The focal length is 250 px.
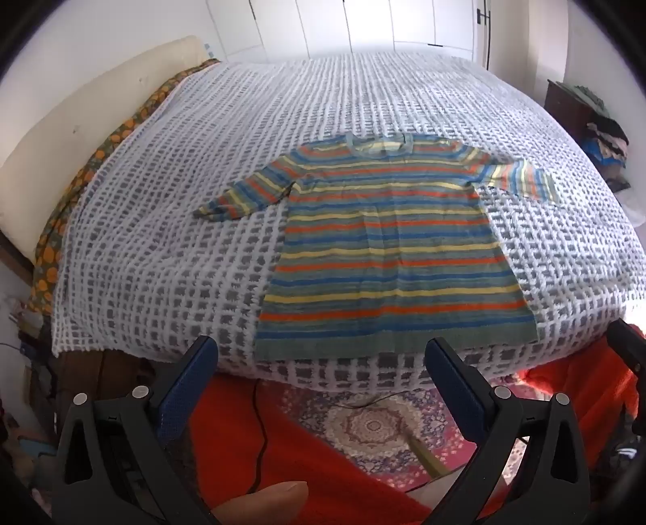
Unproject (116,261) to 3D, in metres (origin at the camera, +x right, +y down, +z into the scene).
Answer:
(-0.483, -0.015, 0.449)

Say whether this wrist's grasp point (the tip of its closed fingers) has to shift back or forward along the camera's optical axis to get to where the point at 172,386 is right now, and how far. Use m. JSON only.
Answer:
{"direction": "back", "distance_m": 0.058}

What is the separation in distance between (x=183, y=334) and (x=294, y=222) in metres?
0.277

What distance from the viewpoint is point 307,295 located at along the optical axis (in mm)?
356

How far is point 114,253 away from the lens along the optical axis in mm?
462

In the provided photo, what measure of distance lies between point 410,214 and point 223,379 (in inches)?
16.99

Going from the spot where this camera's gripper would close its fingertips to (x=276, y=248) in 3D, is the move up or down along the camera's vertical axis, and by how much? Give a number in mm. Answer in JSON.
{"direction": "up", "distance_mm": 69}

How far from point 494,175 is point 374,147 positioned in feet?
0.968

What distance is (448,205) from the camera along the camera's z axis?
1.344ft

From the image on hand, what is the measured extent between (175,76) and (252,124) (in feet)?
2.445

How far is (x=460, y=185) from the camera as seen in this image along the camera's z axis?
441 millimetres

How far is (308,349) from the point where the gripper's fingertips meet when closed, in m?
0.202

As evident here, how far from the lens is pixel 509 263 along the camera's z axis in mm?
325

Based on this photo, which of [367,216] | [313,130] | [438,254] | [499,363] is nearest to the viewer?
[499,363]

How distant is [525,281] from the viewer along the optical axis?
0.983 ft

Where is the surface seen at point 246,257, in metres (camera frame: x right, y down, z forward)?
(-0.129, -0.019, 0.425)

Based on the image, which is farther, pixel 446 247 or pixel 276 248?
pixel 276 248

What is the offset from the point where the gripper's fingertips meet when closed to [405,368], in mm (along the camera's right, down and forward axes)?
(110, 95, 160)

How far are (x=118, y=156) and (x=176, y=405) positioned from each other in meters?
0.922

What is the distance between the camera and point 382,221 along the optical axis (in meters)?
0.414

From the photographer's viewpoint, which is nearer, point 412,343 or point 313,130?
point 412,343

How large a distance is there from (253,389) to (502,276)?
0.443 m

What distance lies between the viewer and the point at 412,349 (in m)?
0.290

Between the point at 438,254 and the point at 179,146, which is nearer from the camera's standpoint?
the point at 438,254

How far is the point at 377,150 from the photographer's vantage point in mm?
543

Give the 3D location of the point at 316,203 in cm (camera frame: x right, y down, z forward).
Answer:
(-0.6, -12.3, 46.7)

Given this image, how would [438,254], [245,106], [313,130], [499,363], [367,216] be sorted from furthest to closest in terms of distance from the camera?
[245,106] → [313,130] → [367,216] → [438,254] → [499,363]
